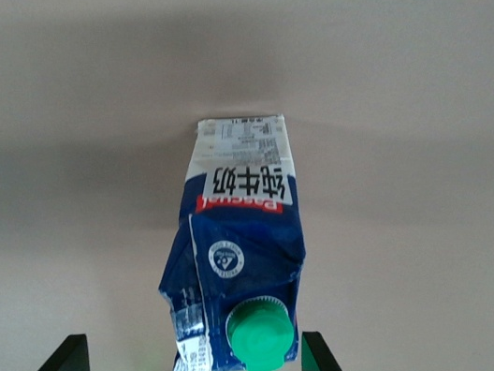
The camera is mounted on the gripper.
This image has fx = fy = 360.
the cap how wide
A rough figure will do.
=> 3 cm
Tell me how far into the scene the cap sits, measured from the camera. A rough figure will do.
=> 16 cm
